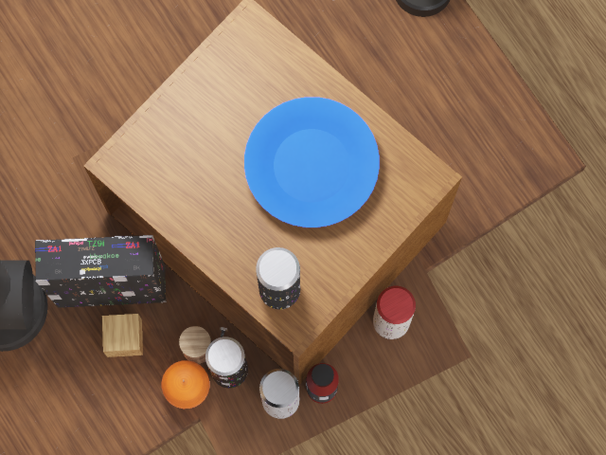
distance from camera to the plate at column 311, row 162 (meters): 2.09
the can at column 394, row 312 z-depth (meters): 2.17
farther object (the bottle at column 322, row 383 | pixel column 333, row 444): pixel column 333, row 444
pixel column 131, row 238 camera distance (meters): 2.13
